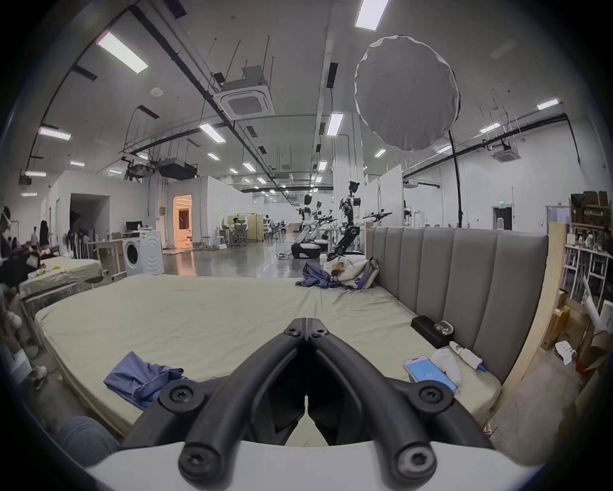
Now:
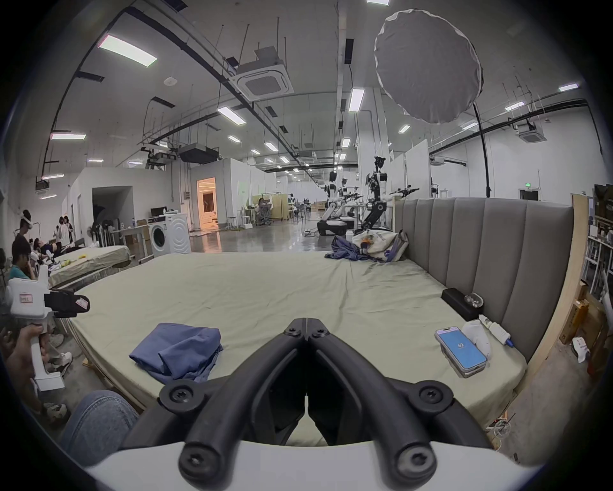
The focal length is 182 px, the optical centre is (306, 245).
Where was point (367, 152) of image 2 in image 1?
[343, 175]
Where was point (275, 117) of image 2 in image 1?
[255, 137]
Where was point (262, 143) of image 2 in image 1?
[240, 162]
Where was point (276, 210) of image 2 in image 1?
[251, 231]
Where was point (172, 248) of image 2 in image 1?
[145, 266]
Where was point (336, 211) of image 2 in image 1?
[311, 234]
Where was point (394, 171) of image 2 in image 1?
[368, 195]
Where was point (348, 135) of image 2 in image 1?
[325, 158]
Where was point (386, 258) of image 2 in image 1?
[356, 286]
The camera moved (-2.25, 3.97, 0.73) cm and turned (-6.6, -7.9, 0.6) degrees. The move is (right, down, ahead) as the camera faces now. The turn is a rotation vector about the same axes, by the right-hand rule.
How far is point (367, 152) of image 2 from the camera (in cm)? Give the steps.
In image 1: (343, 175)
Lens distortion: too large to triangulate
Depth: about 556.8 cm
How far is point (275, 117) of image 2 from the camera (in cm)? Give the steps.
In image 1: (255, 137)
Lens distortion: too large to triangulate
Depth: about 635.1 cm
